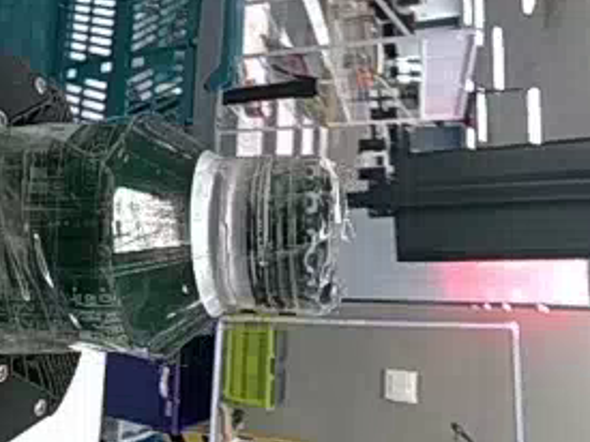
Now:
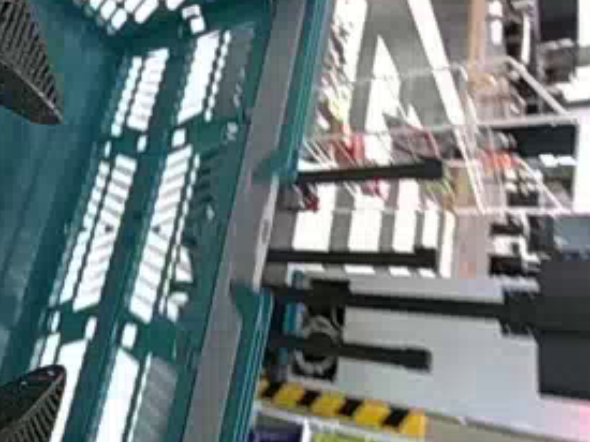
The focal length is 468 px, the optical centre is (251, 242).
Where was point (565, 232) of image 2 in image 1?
[418, 144]
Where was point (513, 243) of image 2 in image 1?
[378, 156]
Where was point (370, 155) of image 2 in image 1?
[251, 76]
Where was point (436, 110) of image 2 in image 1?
[306, 32]
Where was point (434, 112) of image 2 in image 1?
[304, 34]
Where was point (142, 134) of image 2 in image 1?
[106, 56]
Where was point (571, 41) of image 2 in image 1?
out of view
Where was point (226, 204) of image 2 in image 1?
[188, 105]
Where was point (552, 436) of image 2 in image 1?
[409, 299]
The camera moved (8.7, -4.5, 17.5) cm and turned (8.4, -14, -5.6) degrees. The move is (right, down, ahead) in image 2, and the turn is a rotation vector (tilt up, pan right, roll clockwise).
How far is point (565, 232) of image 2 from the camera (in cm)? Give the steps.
Match in image 1: (418, 144)
Lens distortion: small
Corrected for the turn = (418, 144) rotated by (-8.4, 14, 5.6) degrees = (564, 231)
Parallax in x = 564 − 565 = -1 px, too small to triangulate
Depth ≈ 704.2 cm
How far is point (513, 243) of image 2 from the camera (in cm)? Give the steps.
Match in image 1: (378, 156)
Lens distortion: small
Corrected for the turn = (378, 156) rotated by (-8.4, 14, 5.6) degrees = (515, 240)
Parallax in y = 240 − 243 = -3 px, too small to triangulate
Depth ≈ 742.3 cm
